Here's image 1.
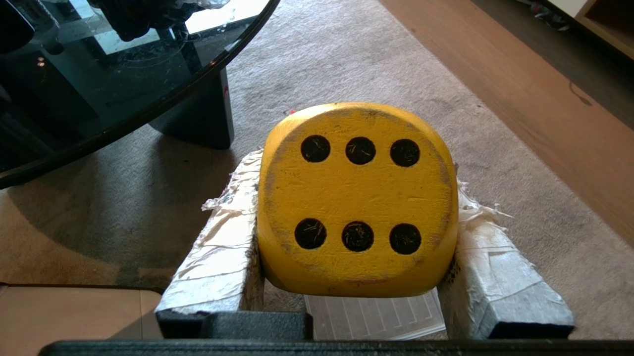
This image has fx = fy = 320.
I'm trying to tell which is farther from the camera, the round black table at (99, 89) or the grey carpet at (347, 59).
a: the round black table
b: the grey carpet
b: the grey carpet

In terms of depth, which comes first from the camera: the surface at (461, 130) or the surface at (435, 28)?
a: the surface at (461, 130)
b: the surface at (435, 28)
a: the surface at (461, 130)

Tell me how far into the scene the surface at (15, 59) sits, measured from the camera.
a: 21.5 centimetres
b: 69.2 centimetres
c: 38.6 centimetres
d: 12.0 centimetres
c: 38.6 centimetres

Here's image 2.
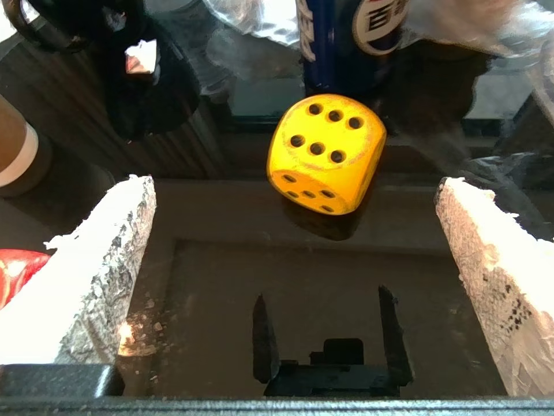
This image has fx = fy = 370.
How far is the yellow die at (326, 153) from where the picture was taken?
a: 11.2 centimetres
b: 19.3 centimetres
b: 19.3 centimetres

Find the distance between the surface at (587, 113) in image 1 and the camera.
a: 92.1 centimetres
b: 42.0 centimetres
a: 92.1 centimetres

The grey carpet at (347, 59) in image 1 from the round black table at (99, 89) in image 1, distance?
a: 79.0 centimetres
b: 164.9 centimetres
a: 79.0 centimetres

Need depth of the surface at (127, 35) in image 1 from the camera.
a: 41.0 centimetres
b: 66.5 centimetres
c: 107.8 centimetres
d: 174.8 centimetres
a: 41.0 centimetres

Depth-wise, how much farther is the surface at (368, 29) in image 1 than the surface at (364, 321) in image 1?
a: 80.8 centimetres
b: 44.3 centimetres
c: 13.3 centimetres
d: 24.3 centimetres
b: 44.3 centimetres

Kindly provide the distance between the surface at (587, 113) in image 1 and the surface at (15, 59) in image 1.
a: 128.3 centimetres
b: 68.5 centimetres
a: 128.3 centimetres

